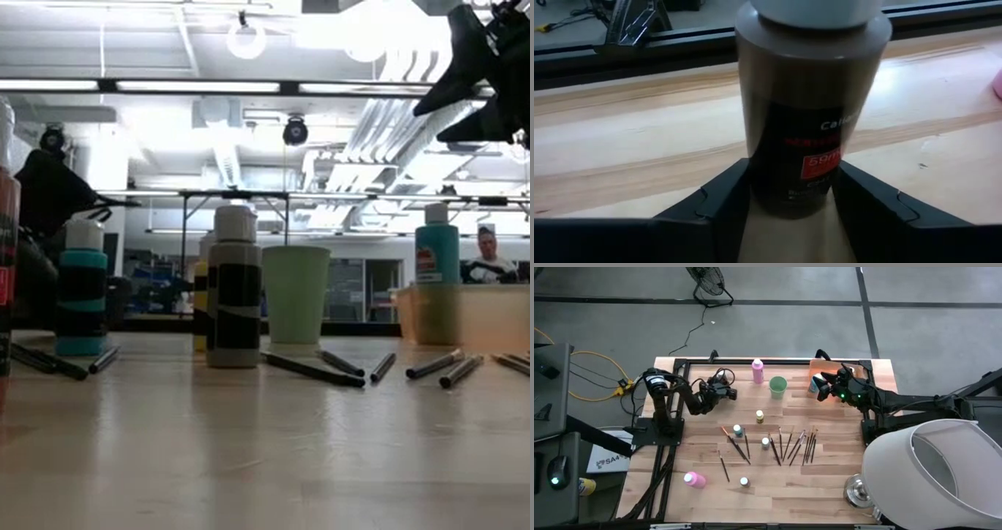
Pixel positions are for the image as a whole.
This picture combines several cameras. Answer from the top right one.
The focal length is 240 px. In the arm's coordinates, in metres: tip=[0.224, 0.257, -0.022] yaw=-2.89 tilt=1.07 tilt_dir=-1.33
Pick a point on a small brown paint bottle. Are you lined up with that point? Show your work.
Small brown paint bottle: at (808, 109)
Spot straight below the gripper: (791, 174)
Error right in the picture ≈ -0.002 m
Error up in the picture ≈ -0.015 m, ignoring height (the point only appears above the landing spot because of the viewpoint)
Picture right, in the arm's axes = (cos(yaw), sin(yaw)) = (cos(-2.89), sin(-2.89)) = (-0.969, -0.249)
Picture up, in the arm's axes = (-sin(yaw), cos(yaw)) = (0.249, -0.969)
Move = error right × picture right + error up × picture up = -0.002 × (-0.969, -0.249) + (-0.015) × (0.249, -0.969) = (-0.002, 0.015) m
Target = tip + move = (0.224, 0.257) + (-0.002, 0.015) = (0.222, 0.272) m
Length of the move = √((-0.002)² + 0.015²) = 0.015 m
Lined up (within 0.02 m)? 0.015 < 0.02, so yes
